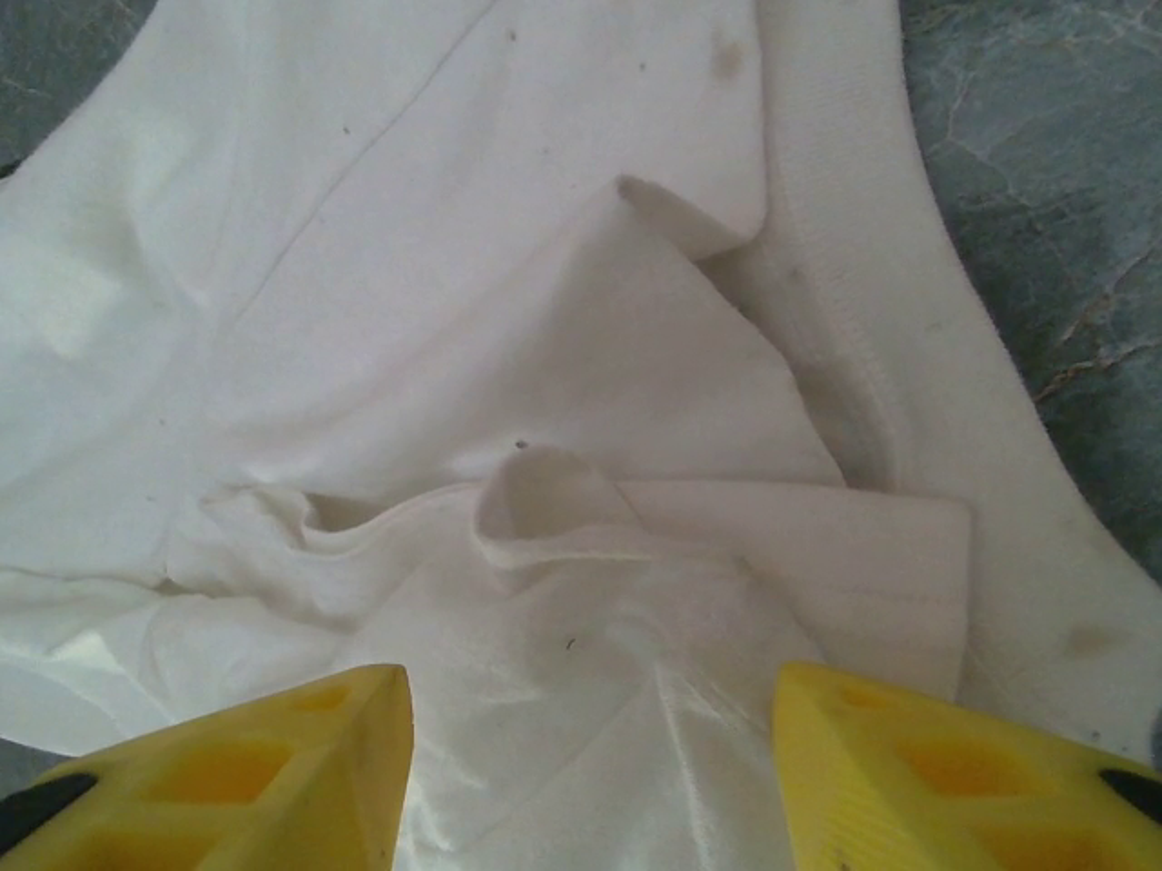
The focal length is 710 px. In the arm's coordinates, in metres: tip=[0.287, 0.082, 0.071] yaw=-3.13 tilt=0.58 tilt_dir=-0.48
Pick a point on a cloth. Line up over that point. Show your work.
Cloth: pixel (478, 343)
Where the gripper would land: (638, 651)
Offset right in the image ≈ -0.038 m
Offset up in the image ≈ 0.043 m
Image right, in the arm's axes = (cos(yaw), sin(yaw)) = (cos(-3.13), sin(-3.13)) = (-1.000, -0.012)
Image up, in the arm's axes = (-sin(yaw), cos(yaw)) = (0.012, -1.000)
Move = offset right · image right + offset up · image up = -0.038 · (-1.000, -0.012) + 0.043 · (0.012, -1.000) = (0.039, -0.043) m
New position = tip + move = (0.287, 0.082) + (0.039, -0.043) = (0.326, 0.039) m
Length of the move = √(0.039² + (-0.043)²) = 0.058 m
Lined up before moving (within 0.02 m)? 0.058 ≥ 0.02, so no
